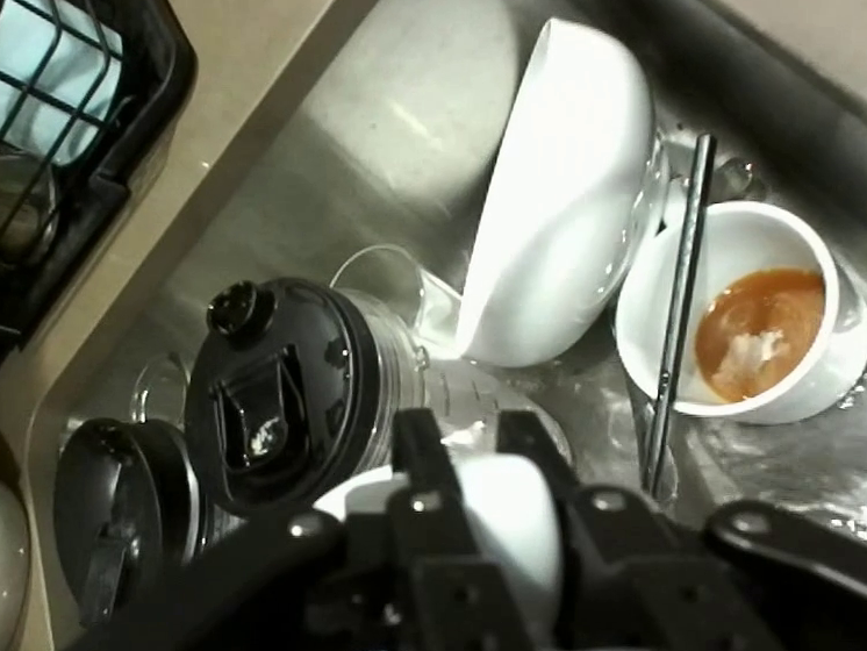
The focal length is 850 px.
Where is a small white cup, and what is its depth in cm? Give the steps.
Pixel: (757, 236)
Edge pixels: (767, 423), (796, 216)
Apparent size = sqrt((796 - 767)^2 + (423 - 216)^2) = 209 px
Actual size ≈ 8.5 cm
Distance = focal length * actual size / apparent size = 850 * 8.5 / 209 = 34.6 cm
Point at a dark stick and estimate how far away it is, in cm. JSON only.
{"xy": [689, 248], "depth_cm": 35.6}
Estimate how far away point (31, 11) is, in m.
0.410
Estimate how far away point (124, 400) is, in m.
0.514
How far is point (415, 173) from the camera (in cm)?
48.2
